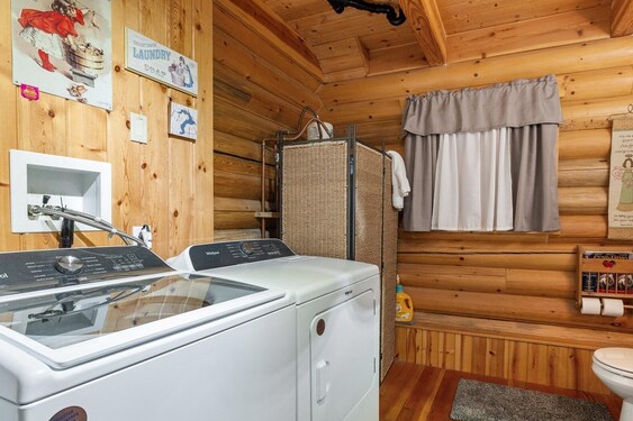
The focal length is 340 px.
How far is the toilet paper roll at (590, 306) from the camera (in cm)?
230.9
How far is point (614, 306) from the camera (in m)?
2.271
